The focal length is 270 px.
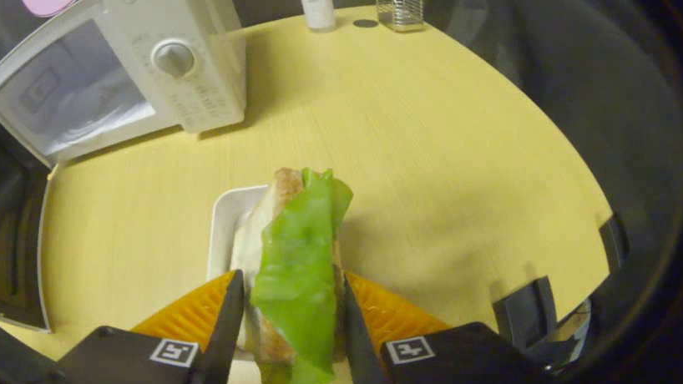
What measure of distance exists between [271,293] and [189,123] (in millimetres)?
268

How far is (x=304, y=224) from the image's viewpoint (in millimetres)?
122

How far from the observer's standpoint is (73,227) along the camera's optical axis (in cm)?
23.1

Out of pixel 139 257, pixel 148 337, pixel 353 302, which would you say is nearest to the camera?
pixel 148 337

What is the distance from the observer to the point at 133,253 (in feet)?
0.727

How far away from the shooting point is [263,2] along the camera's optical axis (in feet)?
1.469

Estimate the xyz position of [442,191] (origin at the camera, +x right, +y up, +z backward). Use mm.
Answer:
(103, -1, -256)

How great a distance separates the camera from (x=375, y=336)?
3.57 inches

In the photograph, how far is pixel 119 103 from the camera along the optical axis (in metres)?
0.280

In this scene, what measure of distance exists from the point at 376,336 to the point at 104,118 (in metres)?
0.448

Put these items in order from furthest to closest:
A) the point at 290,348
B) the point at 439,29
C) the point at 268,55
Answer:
the point at 439,29, the point at 268,55, the point at 290,348

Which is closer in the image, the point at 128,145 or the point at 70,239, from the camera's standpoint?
the point at 70,239

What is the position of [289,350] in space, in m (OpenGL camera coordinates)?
(-0.018, -0.080, -0.098)

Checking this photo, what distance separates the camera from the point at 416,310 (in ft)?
0.364

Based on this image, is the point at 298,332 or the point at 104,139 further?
the point at 104,139

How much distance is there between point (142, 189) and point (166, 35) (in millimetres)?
214

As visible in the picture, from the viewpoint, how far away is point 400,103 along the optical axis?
324 mm

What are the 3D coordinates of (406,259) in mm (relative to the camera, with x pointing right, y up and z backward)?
(58, -67, -224)

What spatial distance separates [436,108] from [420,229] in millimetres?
185

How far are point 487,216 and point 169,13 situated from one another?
1.213 feet

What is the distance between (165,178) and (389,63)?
0.381 meters

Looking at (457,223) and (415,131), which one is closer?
(457,223)

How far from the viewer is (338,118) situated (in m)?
0.313
